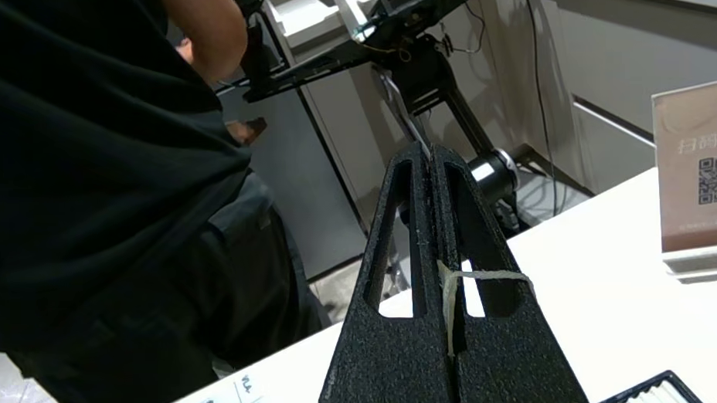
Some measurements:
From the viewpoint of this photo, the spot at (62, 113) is 0.498 m away.
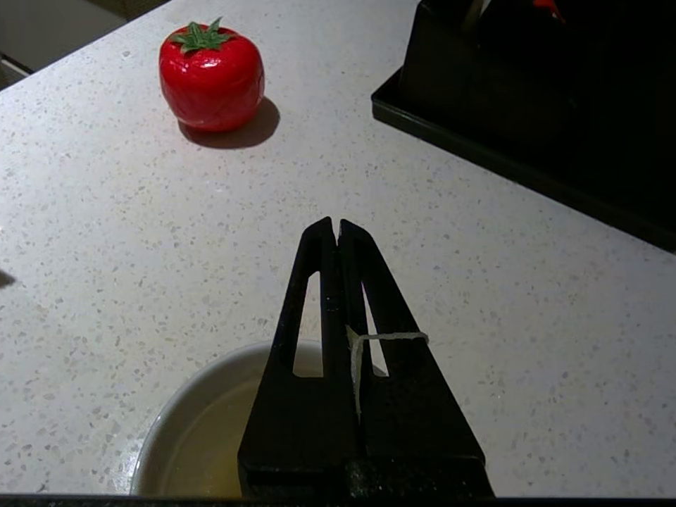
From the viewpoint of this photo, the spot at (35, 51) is 0.904 m away.
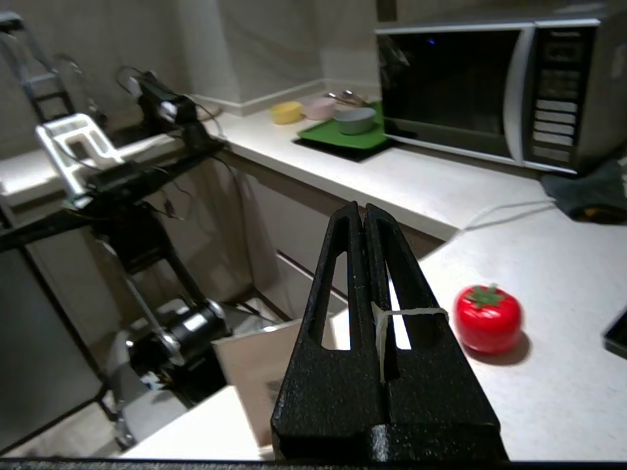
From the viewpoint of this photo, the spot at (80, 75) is 1.735 m away.
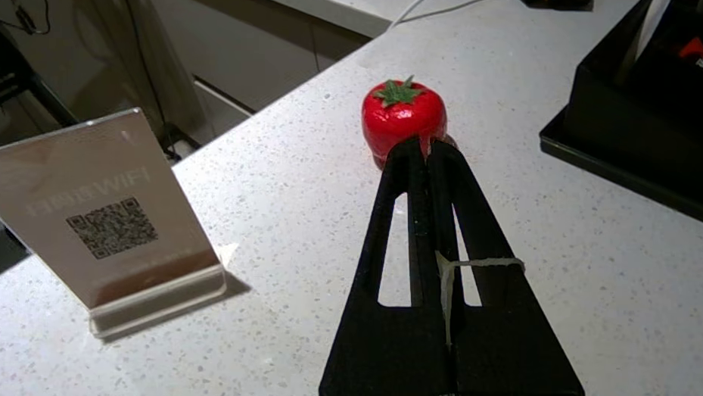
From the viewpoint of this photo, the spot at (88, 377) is 0.348 m away.
